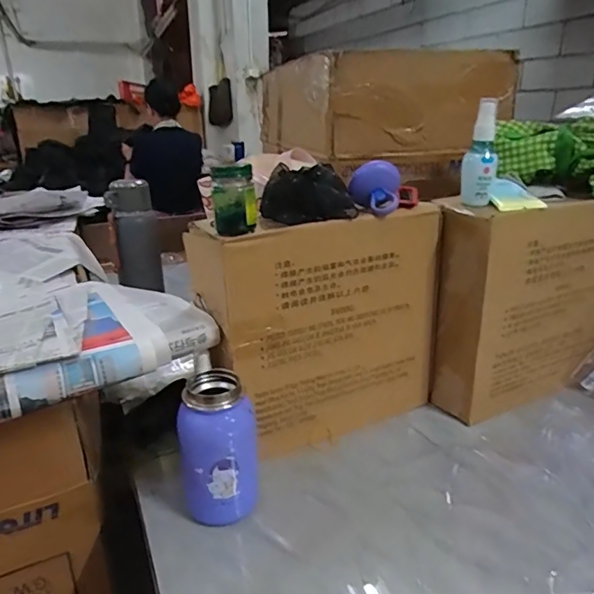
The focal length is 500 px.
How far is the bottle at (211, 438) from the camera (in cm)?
49.4
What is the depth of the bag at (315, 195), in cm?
55.3
